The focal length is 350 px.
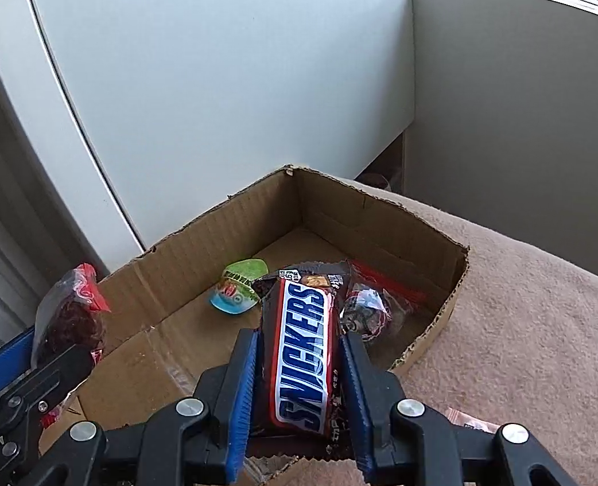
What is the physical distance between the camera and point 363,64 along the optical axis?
0.481m

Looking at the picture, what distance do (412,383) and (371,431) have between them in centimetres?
14.5

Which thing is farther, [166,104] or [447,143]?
[447,143]

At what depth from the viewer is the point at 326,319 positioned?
0.114m

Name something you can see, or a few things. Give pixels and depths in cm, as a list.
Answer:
- small red-trimmed packet (371, 306): 20.3 cm
- cardboard box (179, 256): 24.4 cm

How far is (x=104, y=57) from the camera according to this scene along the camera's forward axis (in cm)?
20.5

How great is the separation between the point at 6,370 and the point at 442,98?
0.761 meters

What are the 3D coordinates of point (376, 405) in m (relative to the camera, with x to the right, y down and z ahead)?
(0.019, 0.039, 0.076)

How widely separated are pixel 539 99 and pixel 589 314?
0.482m

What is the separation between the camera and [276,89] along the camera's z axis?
366 mm

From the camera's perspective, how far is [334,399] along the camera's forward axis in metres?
0.096

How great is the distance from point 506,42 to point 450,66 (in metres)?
0.130

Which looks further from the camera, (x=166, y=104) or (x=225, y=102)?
(x=225, y=102)

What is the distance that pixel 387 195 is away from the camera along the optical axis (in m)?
0.326

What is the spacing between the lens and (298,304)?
0.116 metres

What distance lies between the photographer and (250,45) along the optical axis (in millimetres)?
312

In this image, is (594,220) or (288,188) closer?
(288,188)

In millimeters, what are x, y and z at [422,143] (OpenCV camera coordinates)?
(274, -222, 729)
